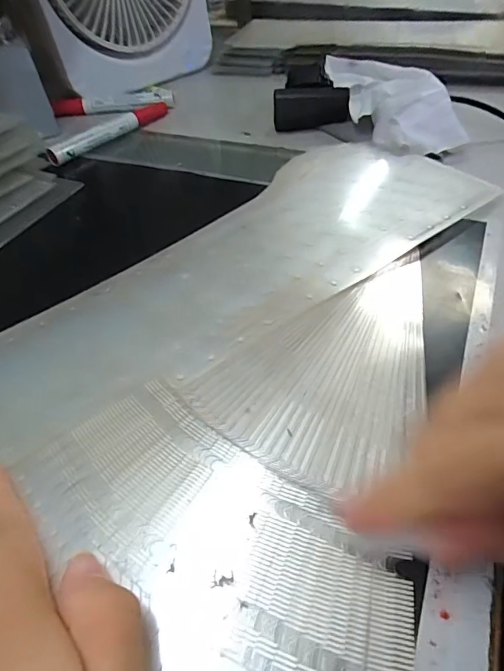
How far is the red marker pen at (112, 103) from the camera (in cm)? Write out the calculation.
Edges: (53, 108), (173, 96)
Physical size across the line of sight: about 13.0 cm
Size in the image = sqrt((173 - 53)^2 + (108 - 96)^2) = 121 px
Focal length: about 440 px
Depth = focal length * physical size / size in the image = 440 * 13.0 / 121 = 47.3 cm
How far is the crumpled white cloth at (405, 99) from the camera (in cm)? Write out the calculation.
Edges: (326, 56), (467, 141)
Physical size across the line of sight: about 15.1 cm
Size in the image = sqrt((467 - 326)^2 + (141 - 56)^2) = 165 px
Depth = focal length * physical size / size in the image = 440 * 15.1 / 165 = 40.3 cm
